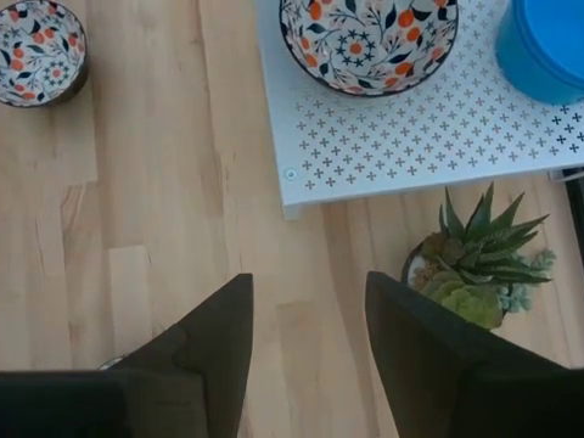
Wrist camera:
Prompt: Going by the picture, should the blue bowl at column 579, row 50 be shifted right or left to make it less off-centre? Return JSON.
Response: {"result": "left"}

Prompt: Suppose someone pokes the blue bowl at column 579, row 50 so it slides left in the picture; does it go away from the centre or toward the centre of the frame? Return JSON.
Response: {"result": "toward the centre"}

